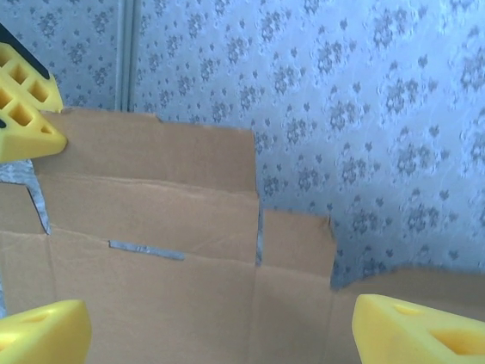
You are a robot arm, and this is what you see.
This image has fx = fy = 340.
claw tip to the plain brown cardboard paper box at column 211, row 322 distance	16.0 centimetres
